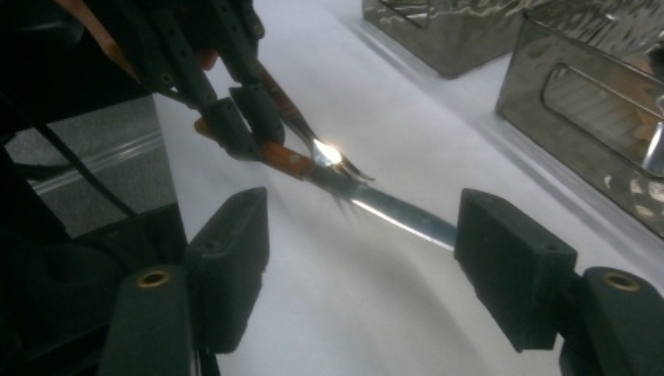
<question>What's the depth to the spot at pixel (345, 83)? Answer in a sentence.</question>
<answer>Looking through the camera, the spot at pixel (345, 83) is about 0.307m away.</answer>
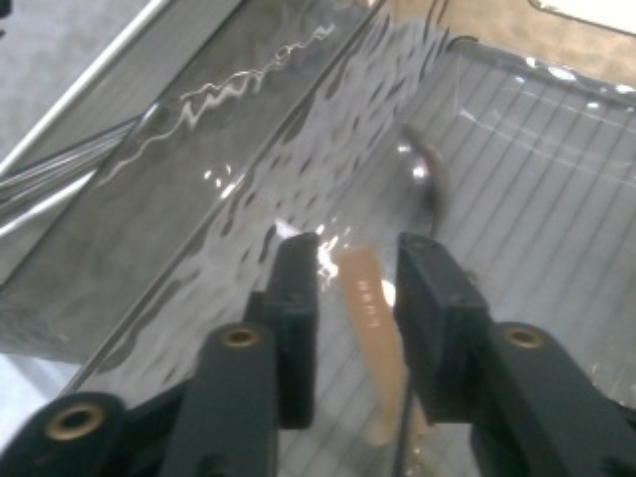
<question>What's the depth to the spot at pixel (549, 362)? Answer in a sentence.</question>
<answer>Looking through the camera, the spot at pixel (549, 362) is about 0.063m away.</answer>
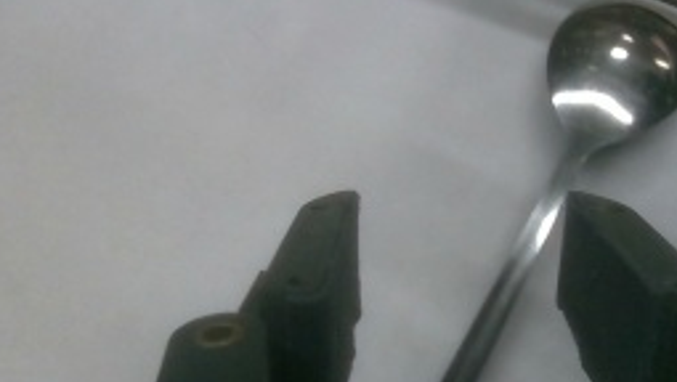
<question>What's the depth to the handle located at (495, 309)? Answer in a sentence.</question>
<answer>Looking through the camera, the handle located at (495, 309) is about 0.136m away.</answer>
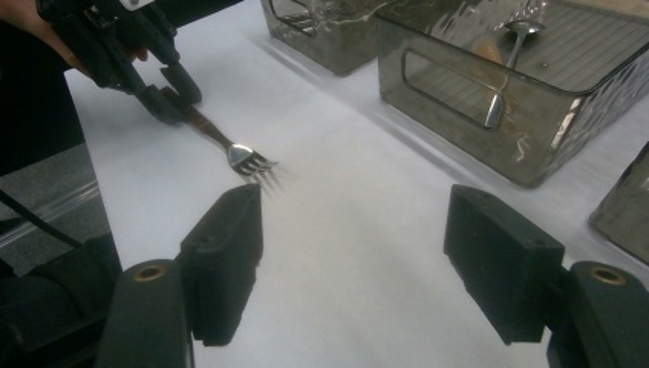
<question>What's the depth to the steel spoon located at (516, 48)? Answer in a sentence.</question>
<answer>Looking through the camera, the steel spoon located at (516, 48) is about 0.287m away.</answer>
